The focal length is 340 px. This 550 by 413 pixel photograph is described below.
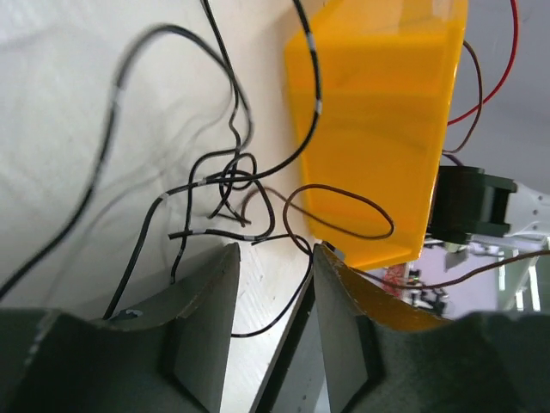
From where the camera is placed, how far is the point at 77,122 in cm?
7.8

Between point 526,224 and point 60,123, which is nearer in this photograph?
point 60,123

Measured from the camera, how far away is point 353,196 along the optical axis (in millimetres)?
210

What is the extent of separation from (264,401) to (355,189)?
15.5 centimetres

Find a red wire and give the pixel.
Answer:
(512,60)

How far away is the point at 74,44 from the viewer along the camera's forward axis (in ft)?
0.243

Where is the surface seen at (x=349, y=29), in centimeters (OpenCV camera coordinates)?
(3.4, -8.6, 15.8)

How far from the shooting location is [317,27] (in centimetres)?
17.0

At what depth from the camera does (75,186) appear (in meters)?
0.080

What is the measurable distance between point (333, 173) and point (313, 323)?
151 millimetres

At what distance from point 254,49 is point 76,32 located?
0.273 ft

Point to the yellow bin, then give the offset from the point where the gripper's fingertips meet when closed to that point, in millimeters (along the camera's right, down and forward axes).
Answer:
(378,103), offset (50, -68, 10)

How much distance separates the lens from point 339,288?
3.63 inches

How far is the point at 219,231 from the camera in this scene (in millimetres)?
141

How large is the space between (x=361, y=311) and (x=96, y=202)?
70mm

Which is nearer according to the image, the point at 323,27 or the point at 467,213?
the point at 323,27

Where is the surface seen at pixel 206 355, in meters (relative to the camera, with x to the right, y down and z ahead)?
(-0.018, 0.036, 0.085)

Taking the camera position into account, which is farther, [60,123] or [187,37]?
[187,37]

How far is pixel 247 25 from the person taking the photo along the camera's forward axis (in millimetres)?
135
